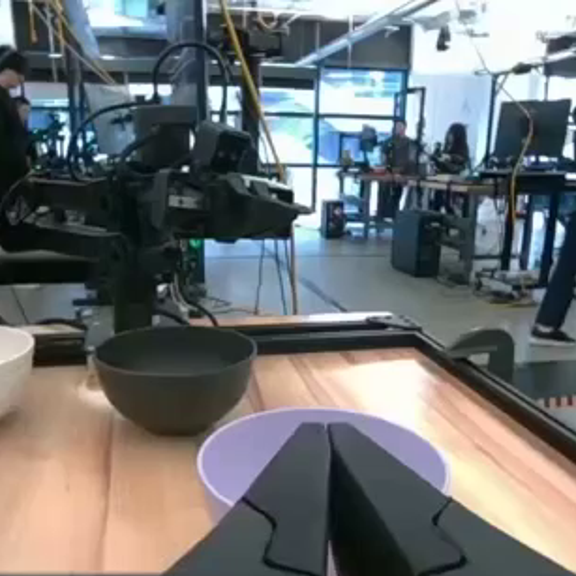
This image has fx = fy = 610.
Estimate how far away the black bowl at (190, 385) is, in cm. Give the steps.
True size ≈ 13.0 cm
Edges: (100, 380), (248, 380)
Apparent size = 248 − 100 = 148 px
Distance from the camera = focal length × true size ÷ apparent size = 610 × 13.0 ÷ 148 = 53.6 cm
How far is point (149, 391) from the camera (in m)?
0.51
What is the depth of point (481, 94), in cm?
526.4
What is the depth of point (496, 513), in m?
0.44
